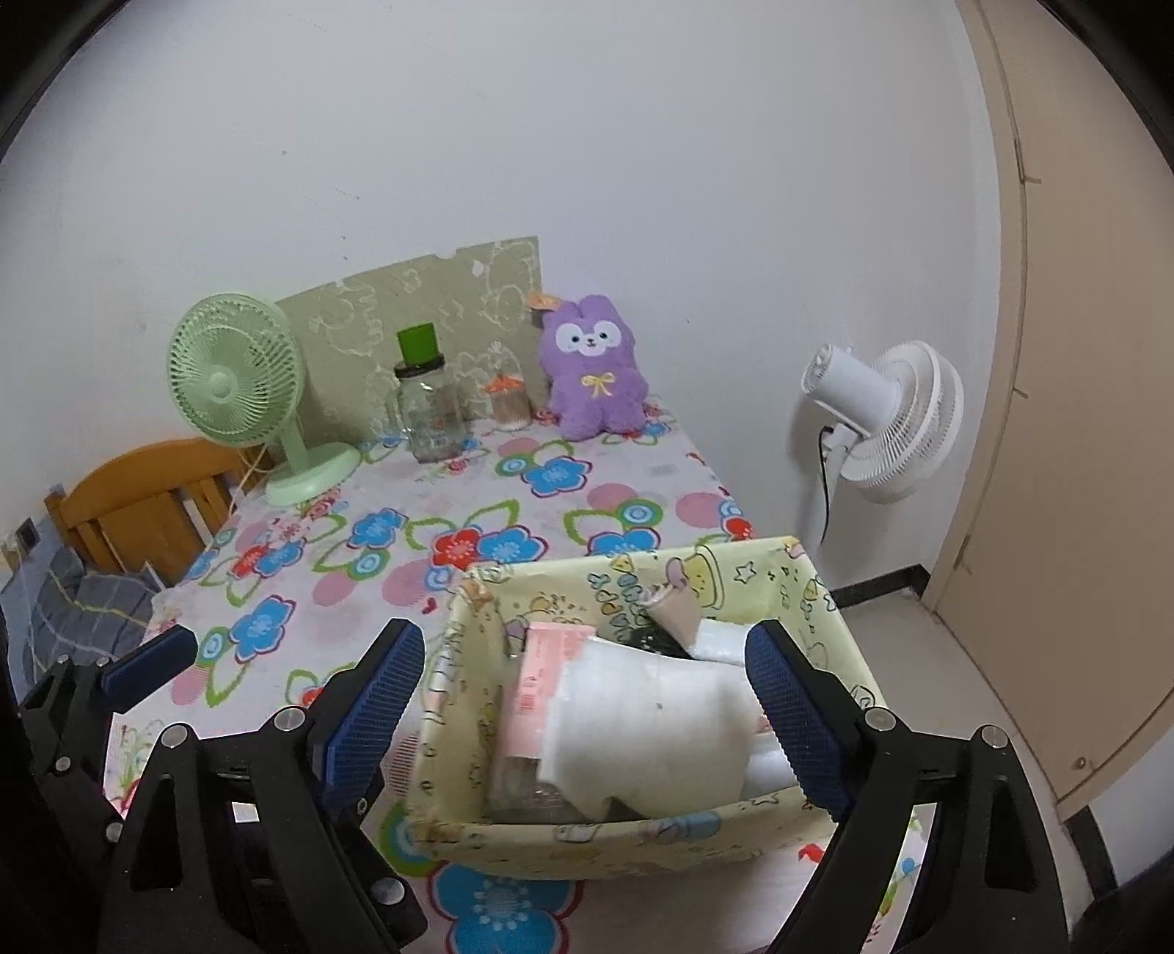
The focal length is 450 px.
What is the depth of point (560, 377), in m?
0.607
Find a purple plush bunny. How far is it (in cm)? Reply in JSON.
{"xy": [591, 367], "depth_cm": 59.2}
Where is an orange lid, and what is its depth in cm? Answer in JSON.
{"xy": [502, 384], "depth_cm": 62.0}
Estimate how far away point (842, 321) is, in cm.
70.6
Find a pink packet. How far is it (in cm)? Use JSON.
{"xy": [540, 679], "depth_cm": 22.0}
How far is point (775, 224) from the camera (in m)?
0.607
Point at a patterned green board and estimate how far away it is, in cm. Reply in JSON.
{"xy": [412, 308], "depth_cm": 62.8}
